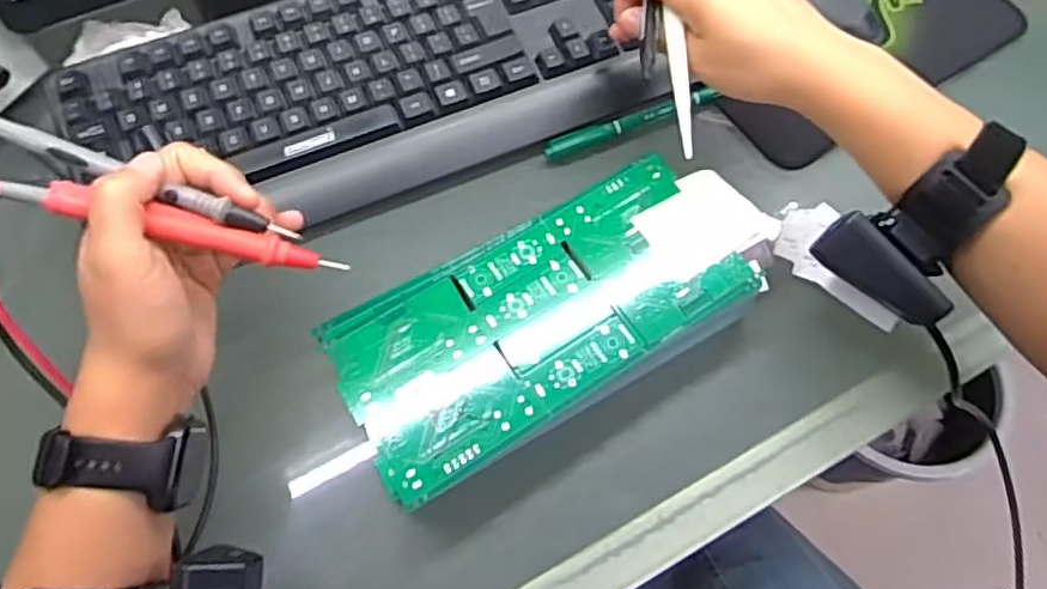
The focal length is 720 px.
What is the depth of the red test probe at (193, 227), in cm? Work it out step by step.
Edge pixels: (2, 181), (348, 270)
Physical size: about 15.9 cm
Size in the image = sqrt((348 - 2)^2 + (270 - 181)^2) = 357 px
Distance = focal length * physical size / size in the image = 720 * 15.9 / 357 = 32.1 cm
